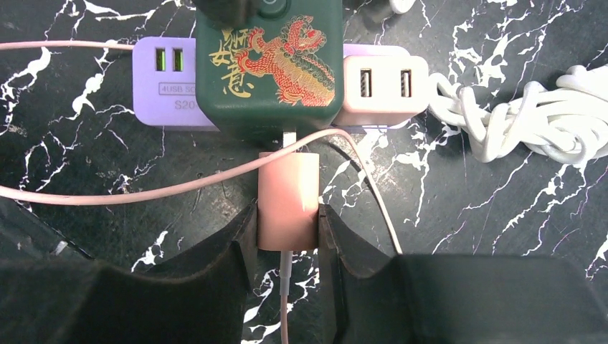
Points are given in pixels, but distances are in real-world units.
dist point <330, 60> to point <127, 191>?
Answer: 16 centimeters.
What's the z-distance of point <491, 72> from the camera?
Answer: 22 centimeters.
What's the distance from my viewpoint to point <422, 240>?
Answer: 22 centimeters.
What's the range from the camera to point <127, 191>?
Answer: 20 centimeters.
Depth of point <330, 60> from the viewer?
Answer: 12 centimeters.
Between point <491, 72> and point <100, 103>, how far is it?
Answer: 26 centimeters.
